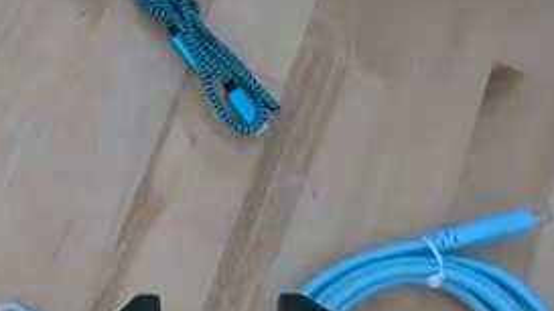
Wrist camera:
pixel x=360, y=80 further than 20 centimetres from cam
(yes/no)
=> Yes.
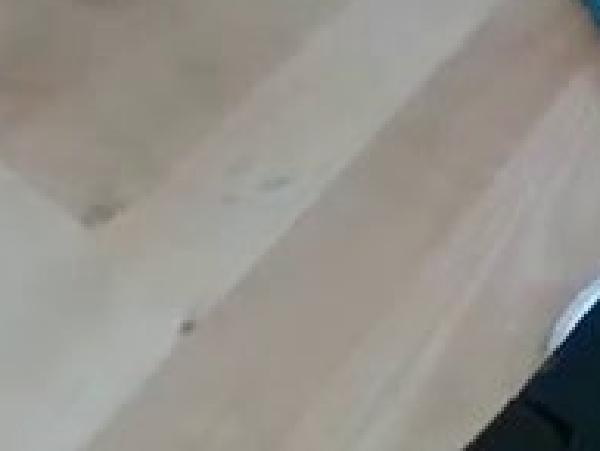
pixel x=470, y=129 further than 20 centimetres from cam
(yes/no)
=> Yes.
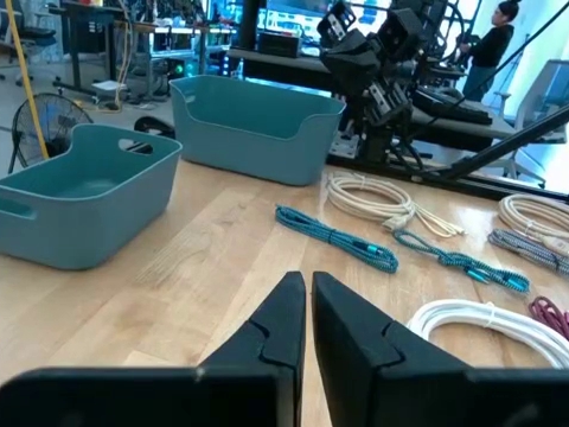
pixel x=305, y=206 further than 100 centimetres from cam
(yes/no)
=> No.
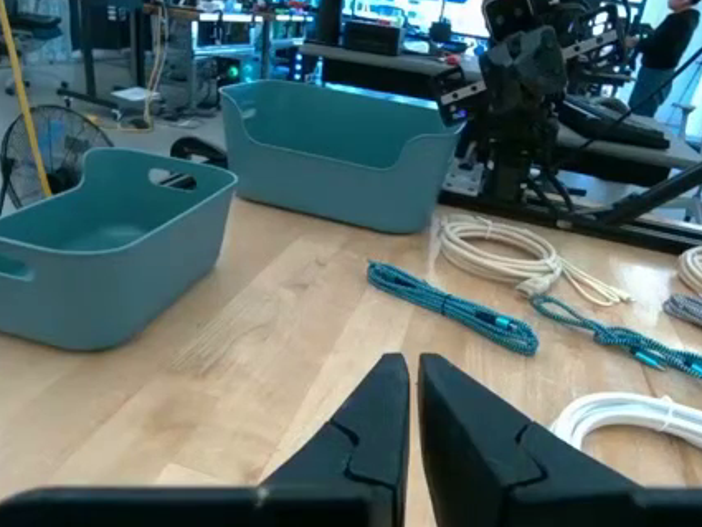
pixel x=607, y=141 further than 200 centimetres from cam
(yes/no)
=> No.
